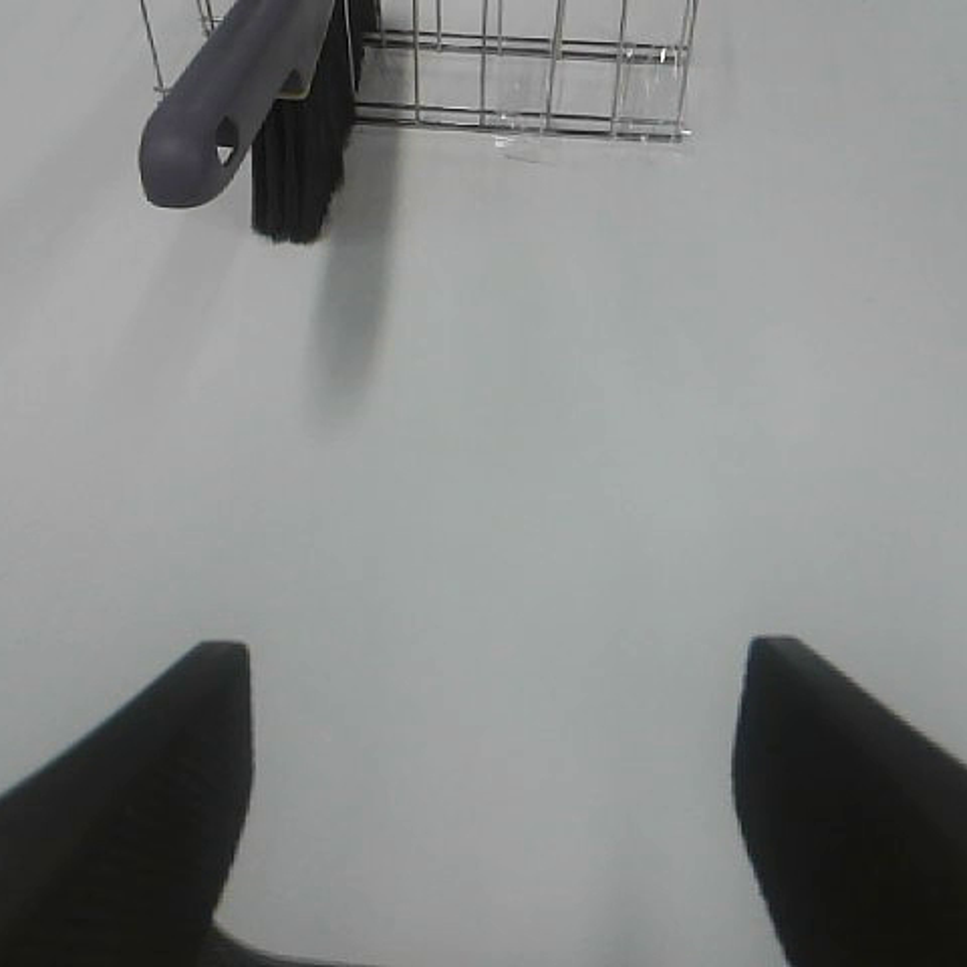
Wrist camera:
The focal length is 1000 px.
In the wrist-mounted camera's frame, is an up or a down shift needed to point at the brush located at column 270, row 85? up
State the lateral offset of the brush located at column 270, row 85 with respect to the gripper tips. Give it in cm. Round it. Positive means right. -8
How deep is the brush located at column 270, row 85 relative to the fingertips, in the gripper's pointing direction, in cm? Round it. 32
